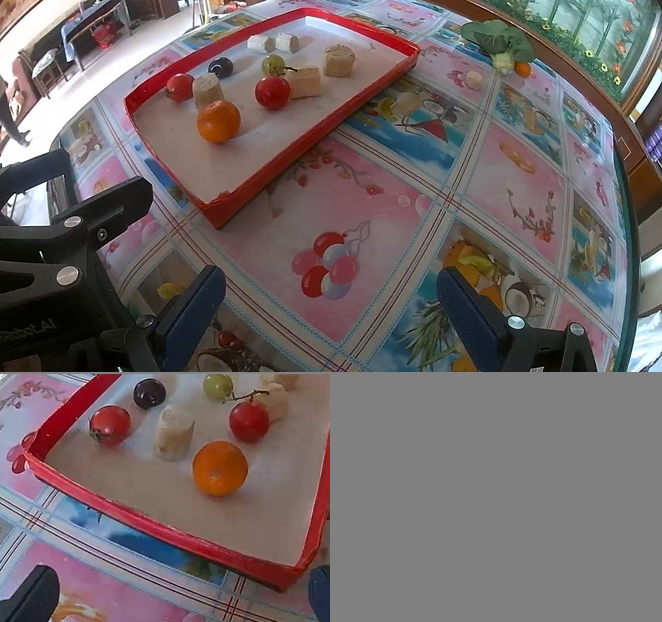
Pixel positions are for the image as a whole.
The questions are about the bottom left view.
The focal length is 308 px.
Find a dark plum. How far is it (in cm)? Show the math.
Pixel: (149, 394)
Edge pixels: (133, 400), (164, 387)
Size in pixels = sqrt((164 - 133)^2 + (400 - 387)^2) = 34 px
Real size: about 2.8 cm
Distance = focal length * real size / size in pixels = 308 * 2.8 / 34 = 25.4 cm
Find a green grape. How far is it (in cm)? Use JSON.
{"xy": [218, 385], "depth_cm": 25.5}
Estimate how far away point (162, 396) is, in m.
0.253
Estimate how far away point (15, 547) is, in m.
0.182
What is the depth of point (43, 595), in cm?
9.2
